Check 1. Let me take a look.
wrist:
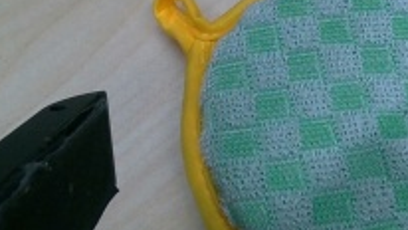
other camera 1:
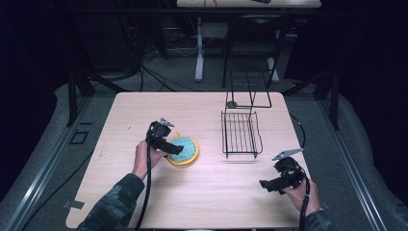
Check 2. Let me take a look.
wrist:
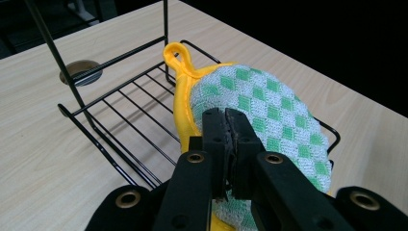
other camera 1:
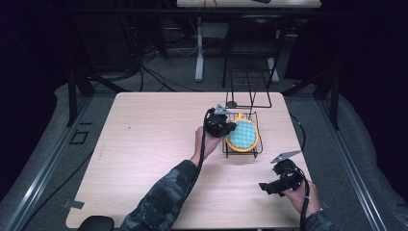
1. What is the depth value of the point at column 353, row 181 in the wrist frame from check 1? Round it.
That's 12cm.
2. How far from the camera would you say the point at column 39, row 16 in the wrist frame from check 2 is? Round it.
The point at column 39, row 16 in the wrist frame from check 2 sits about 13cm away.
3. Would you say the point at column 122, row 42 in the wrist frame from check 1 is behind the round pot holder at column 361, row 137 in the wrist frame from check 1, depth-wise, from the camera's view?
Yes.
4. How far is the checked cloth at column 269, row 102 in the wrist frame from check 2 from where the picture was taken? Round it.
The depth is 15cm.
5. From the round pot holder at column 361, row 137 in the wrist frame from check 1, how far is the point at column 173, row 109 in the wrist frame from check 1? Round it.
About 7cm, straight-line.
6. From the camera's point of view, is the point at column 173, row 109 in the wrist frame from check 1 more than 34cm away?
No.
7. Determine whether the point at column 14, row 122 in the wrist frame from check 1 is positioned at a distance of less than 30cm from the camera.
Yes.
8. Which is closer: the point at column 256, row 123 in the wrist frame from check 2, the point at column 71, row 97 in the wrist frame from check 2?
The point at column 256, row 123 in the wrist frame from check 2 is closer to the camera.
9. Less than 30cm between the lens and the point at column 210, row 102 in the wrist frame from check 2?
Yes.
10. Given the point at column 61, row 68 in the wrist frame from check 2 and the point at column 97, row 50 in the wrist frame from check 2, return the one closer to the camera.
Going with the point at column 61, row 68 in the wrist frame from check 2.
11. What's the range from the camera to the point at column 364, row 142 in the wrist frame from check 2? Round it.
That's 25cm.
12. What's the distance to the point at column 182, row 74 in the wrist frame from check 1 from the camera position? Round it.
Around 17cm.
